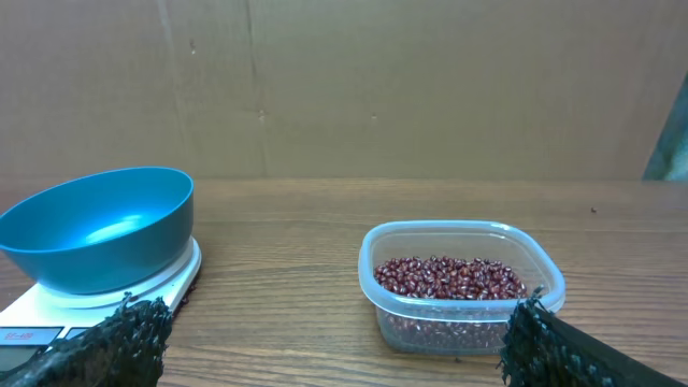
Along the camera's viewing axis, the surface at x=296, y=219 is 50.4 cm out.
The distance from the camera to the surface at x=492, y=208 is 51.9 cm.
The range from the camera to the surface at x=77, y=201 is 38.5 cm.
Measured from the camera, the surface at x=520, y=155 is 59.4 cm away.
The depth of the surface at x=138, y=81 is 58.3 cm.
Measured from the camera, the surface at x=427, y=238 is 34.5 cm away.
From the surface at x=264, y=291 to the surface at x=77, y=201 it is 23.4 cm.
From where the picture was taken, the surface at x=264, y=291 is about 36.9 cm away.
